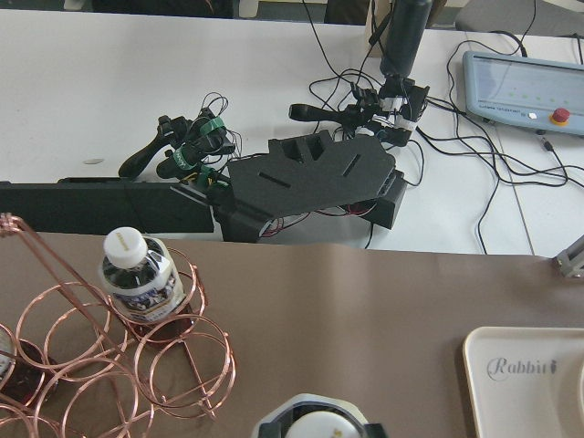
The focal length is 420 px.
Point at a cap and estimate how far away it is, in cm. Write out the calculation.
Position in the image: (124, 244)
Edge pixels: (125, 227), (125, 268)
Size in the image = 268 − 227 = 41 px
Physical size ≈ 3.2 cm
Distance = focal length × physical size / size in the image = 420 × 3.2 / 41 = 32.8 cm
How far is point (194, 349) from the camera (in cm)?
44.2
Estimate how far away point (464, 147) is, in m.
0.768
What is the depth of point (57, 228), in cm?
55.8
